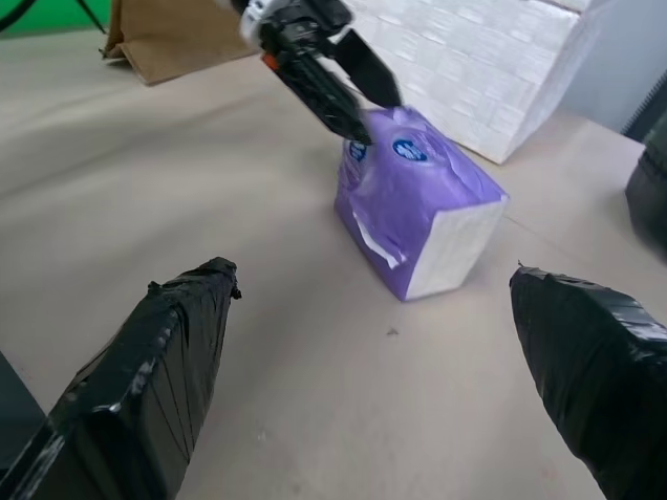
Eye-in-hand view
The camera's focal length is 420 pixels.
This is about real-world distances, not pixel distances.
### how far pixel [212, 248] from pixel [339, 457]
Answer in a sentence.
Measured point to point, pixel [212, 248] and pixel [339, 457] are 16.1 centimetres apart.

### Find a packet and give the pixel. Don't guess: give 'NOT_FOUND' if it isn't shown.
[418, 214]

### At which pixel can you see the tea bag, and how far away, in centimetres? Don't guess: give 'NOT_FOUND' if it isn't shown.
NOT_FOUND

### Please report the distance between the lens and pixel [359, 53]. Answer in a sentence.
The distance between the camera and pixel [359, 53] comes out to 32.3 centimetres.

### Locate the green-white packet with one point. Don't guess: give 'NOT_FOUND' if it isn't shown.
NOT_FOUND

